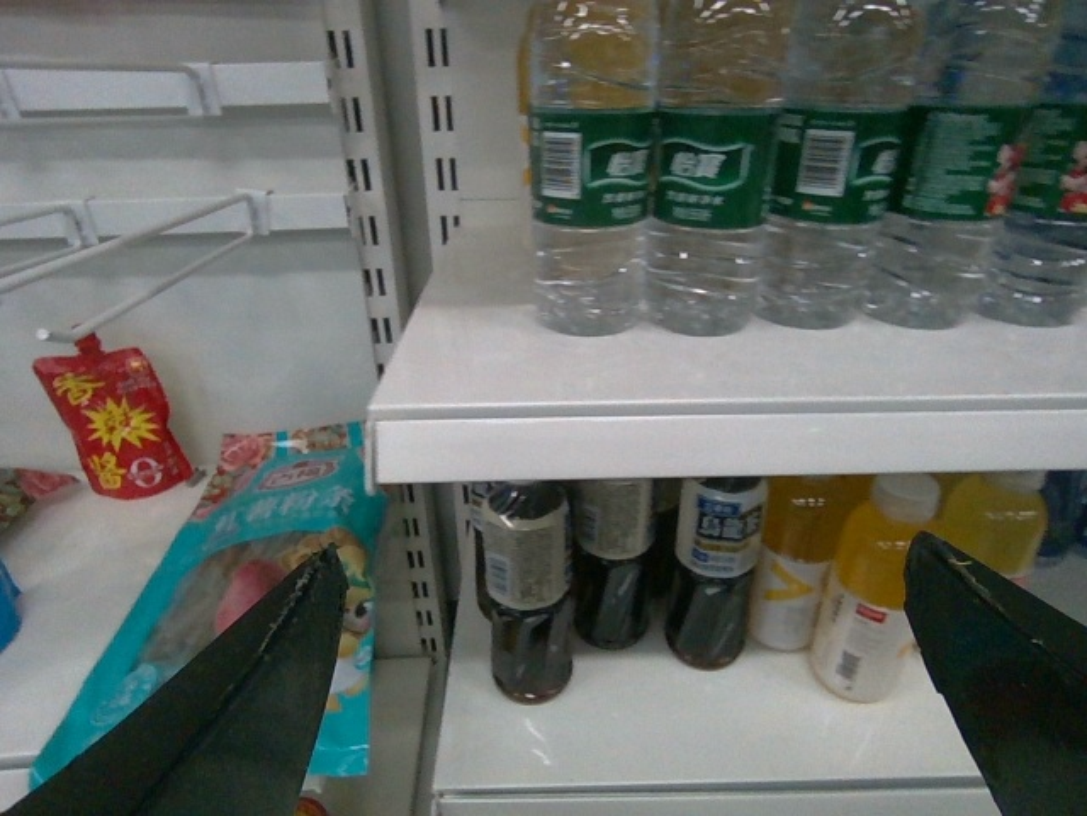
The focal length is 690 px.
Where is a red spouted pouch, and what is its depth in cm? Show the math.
Position in the image: (107, 395)
Endpoints: (73, 438), (163, 395)
Apparent size = √((163 − 73)² + (438 − 395)²) = 100 px
True size ≈ 9.2 cm
Distance from the camera = focal length × true size ÷ apparent size = 690 × 9.2 ÷ 100 = 63.5 cm
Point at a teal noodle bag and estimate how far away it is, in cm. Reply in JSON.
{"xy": [284, 497], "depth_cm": 58.9}
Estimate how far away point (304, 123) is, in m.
0.564
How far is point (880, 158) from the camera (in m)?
0.343
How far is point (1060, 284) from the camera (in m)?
0.383
